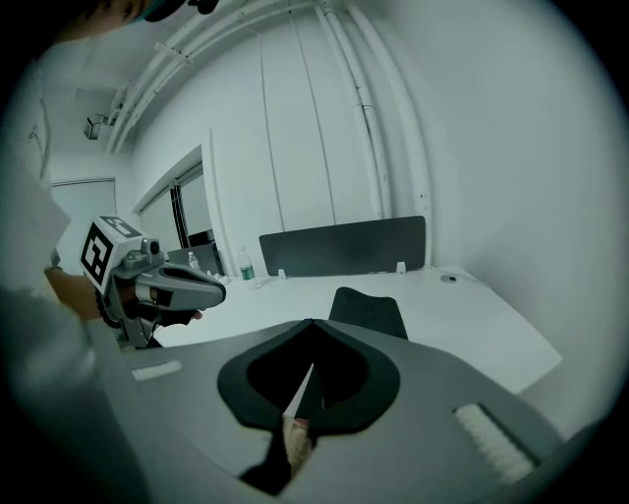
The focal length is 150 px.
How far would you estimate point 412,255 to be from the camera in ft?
1.93

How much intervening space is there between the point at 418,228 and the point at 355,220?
0.30 m

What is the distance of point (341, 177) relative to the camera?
27.52 inches

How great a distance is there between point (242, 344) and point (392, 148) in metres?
0.85

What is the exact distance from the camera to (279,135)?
0.70 meters

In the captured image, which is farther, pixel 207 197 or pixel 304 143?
pixel 207 197

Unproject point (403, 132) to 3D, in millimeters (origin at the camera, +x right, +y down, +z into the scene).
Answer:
(413, -545, 531)

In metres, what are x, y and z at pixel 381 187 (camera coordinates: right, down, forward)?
(0.294, -0.270, 0.601)

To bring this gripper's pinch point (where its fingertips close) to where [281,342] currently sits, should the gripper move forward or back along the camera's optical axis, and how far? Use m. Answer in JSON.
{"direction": "back", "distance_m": 0.034}

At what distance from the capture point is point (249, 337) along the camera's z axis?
0.07 m

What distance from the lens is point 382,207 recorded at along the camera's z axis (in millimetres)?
616

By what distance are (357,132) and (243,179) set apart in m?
0.70

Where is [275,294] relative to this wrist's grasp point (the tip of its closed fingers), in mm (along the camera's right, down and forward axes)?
(-171, 154, 525)

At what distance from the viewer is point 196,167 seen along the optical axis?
105.2cm

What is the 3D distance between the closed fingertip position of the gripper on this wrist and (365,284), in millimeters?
541

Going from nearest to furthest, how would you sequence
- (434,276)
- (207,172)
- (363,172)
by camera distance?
(434,276)
(363,172)
(207,172)

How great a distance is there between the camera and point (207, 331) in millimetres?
419

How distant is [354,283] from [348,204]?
1.275 feet

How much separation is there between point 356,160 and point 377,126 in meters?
0.20

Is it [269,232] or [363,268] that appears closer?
[363,268]

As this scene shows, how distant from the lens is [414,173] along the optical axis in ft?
1.79

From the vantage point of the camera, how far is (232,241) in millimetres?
946

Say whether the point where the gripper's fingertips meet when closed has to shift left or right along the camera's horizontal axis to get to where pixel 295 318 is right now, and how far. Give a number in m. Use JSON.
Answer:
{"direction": "left", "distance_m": 0.060}

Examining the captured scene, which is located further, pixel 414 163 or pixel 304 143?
pixel 304 143

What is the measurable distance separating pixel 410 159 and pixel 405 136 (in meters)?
0.12

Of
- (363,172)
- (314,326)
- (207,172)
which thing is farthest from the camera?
(207,172)

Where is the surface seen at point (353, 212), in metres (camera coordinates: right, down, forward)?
(0.192, -0.184, 0.732)
